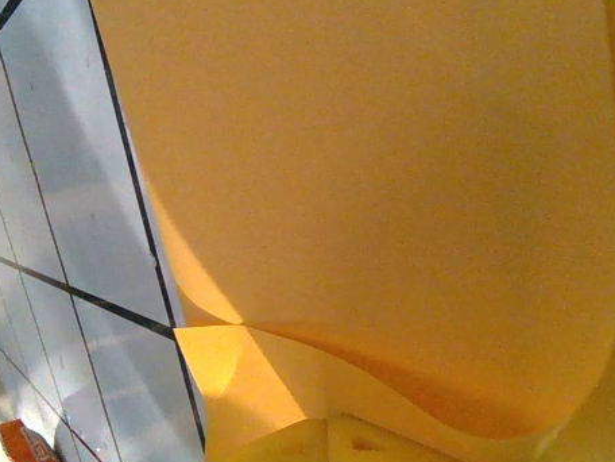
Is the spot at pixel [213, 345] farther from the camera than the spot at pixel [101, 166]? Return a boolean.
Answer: false
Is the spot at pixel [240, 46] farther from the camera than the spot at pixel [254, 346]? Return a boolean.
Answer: false
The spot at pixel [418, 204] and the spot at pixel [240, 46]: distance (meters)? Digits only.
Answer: 0.040
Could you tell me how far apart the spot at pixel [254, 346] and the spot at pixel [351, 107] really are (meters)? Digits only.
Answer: 0.055
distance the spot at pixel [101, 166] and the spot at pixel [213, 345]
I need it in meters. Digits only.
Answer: 0.064
